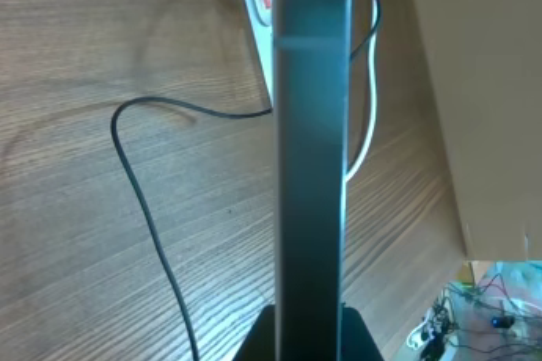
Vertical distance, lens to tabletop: 38.1 centimeters.
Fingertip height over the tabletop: 31.8 centimeters.
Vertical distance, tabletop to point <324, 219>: 34.0 centimeters.
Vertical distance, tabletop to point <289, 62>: 34.1 centimeters.
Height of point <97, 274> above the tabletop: 0.0 centimeters.
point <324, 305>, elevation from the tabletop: 33.8 centimeters.
